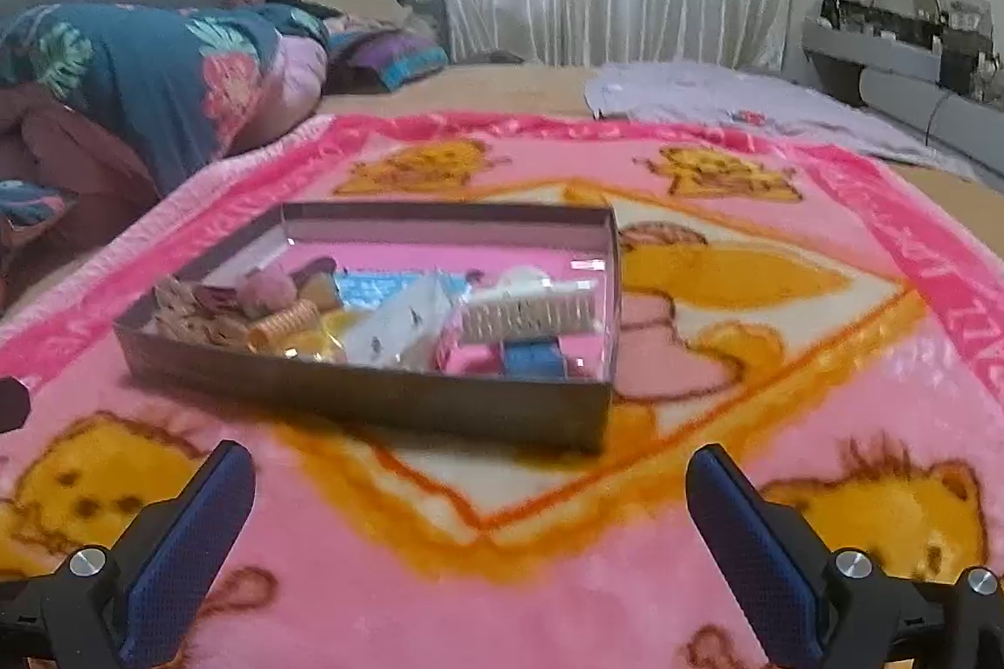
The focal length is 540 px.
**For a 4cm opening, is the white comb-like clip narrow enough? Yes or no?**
yes

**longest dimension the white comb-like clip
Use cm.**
6.6cm

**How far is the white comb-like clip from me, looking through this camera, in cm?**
26.1cm

